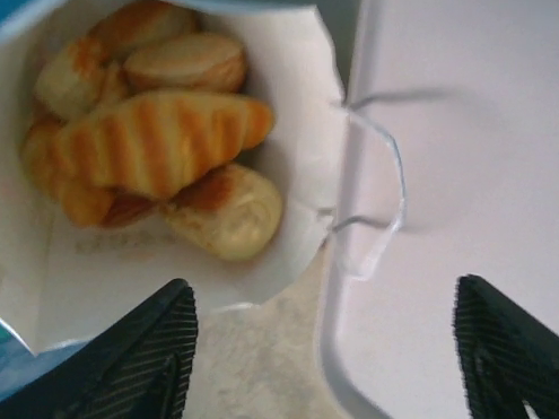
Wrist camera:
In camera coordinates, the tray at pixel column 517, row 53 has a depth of 7.6 inches.
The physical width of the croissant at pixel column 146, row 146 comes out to 2.7 inches.
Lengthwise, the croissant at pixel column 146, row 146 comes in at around 5.7 inches.
